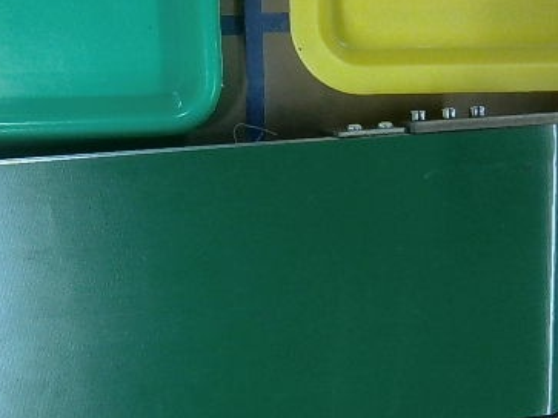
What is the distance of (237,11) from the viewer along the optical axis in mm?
393

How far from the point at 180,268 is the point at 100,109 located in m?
0.101

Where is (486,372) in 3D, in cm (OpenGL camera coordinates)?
(10.6, -8.3, -35.9)

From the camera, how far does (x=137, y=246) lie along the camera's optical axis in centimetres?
34.3

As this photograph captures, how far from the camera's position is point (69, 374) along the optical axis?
1.148ft

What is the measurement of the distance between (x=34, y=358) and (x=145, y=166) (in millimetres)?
111

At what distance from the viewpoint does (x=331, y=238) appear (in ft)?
1.137

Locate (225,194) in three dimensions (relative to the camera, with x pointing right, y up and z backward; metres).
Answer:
(-0.026, 0.007, -0.341)

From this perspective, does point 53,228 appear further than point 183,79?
No

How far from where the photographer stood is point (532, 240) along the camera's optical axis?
1.151 ft

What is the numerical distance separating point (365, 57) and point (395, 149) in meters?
0.069

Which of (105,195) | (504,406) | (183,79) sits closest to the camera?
(105,195)

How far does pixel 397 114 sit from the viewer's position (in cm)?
40.6

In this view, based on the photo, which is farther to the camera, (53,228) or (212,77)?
(212,77)

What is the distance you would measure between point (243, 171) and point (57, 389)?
144mm

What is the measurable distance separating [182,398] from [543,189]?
20.5cm

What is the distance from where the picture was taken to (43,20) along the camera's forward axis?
1.274 ft

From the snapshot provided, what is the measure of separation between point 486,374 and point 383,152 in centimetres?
12.5

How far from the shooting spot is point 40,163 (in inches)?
13.21

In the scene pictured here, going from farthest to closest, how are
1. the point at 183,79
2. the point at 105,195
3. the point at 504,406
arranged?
the point at 183,79
the point at 504,406
the point at 105,195

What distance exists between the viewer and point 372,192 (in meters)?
0.344

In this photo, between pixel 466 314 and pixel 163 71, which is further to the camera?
pixel 163 71

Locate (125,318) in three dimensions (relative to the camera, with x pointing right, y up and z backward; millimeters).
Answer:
(-76, -54, -348)
